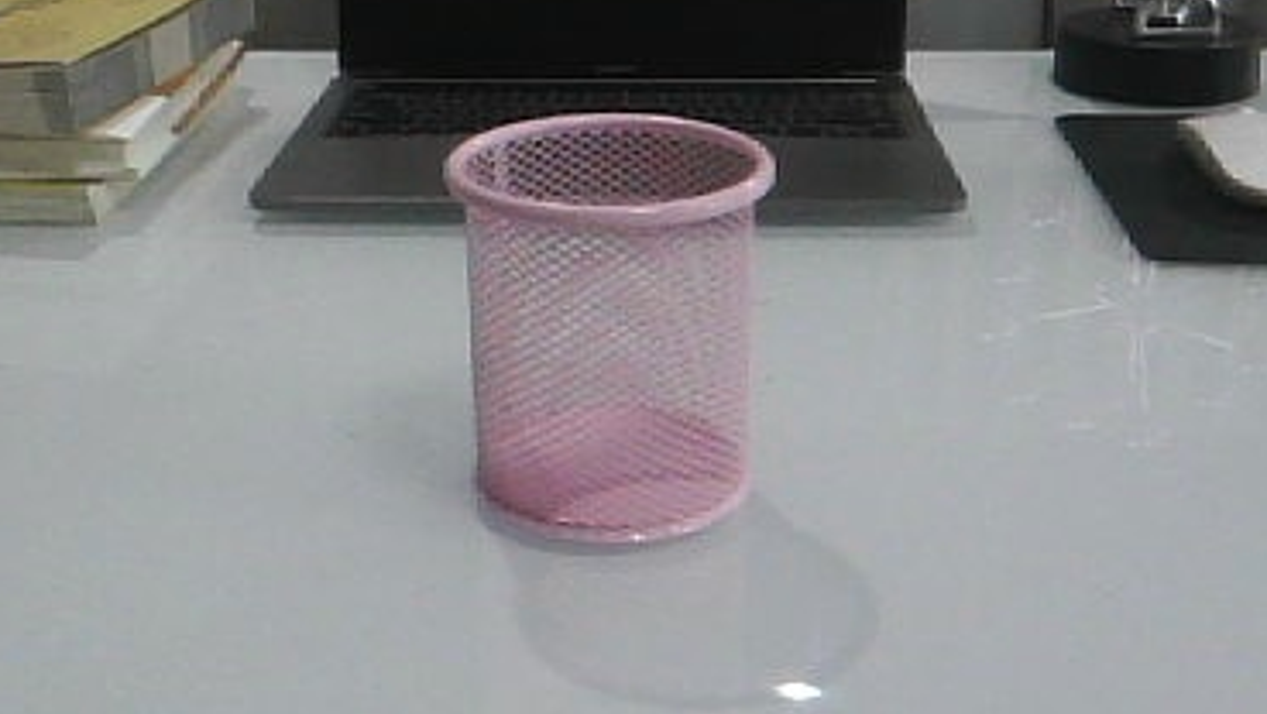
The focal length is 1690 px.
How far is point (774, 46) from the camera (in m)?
0.89
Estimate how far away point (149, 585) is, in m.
0.45
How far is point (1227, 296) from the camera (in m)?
0.64
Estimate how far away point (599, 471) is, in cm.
45.3
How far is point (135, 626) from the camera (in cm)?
43.3
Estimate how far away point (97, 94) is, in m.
0.71
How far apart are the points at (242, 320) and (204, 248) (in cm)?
7.9
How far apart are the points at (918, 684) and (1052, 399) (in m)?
0.17
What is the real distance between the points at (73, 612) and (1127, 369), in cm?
34.8
